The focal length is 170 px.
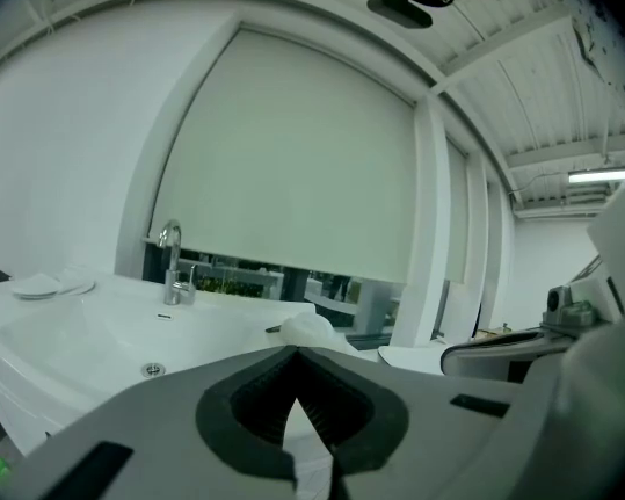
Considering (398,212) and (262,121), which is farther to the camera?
(398,212)

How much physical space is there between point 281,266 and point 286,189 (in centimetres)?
37.2

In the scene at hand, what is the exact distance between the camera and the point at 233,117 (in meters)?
0.699

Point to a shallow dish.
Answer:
(38, 287)

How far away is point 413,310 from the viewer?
3.577 feet

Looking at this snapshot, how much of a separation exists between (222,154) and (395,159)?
1.101m

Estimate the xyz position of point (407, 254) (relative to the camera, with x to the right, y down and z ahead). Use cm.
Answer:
(67.0, 2.7, 117.0)

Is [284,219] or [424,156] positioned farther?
[424,156]

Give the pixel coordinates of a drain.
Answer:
(154,368)

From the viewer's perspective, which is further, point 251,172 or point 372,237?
point 372,237

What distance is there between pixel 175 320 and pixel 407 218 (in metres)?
1.373

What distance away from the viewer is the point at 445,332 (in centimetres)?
162.9

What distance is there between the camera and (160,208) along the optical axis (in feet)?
1.931

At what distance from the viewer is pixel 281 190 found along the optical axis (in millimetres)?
806

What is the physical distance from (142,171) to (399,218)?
4.568ft

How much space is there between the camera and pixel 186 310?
437 mm

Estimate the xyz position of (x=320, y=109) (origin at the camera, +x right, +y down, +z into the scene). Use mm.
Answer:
(65, -823, 884)

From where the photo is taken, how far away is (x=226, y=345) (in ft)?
1.169

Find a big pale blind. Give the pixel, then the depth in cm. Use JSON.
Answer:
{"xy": [293, 162], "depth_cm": 82.8}

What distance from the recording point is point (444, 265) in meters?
1.117
